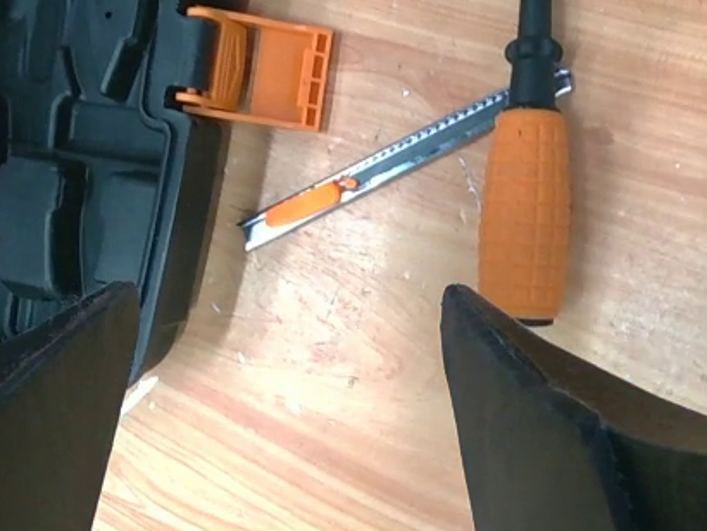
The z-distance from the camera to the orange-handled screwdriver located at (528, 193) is 20 cm.
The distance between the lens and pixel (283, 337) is 25 cm.
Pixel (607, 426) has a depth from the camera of 8 cm.
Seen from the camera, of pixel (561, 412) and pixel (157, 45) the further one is pixel (157, 45).
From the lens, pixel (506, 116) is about 20 cm away.
